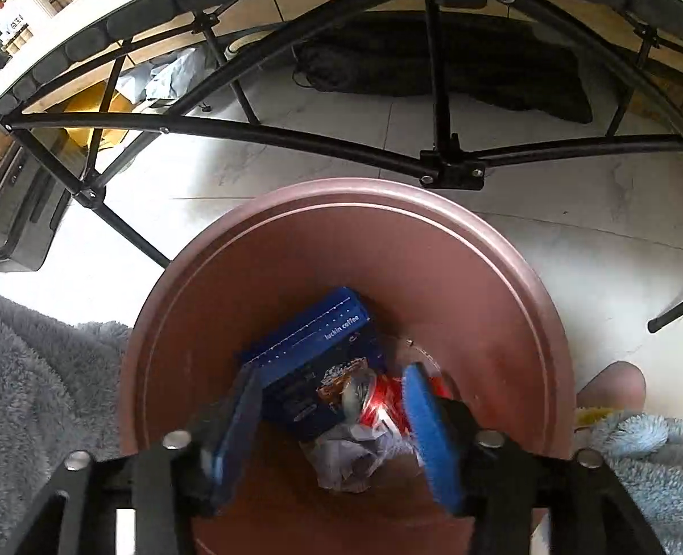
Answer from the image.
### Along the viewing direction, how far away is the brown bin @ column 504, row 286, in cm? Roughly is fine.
Approx. 18 cm

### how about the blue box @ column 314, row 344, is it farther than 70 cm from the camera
No

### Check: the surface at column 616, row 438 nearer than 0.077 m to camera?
No

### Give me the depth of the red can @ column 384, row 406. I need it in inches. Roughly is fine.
Approx. 12 in

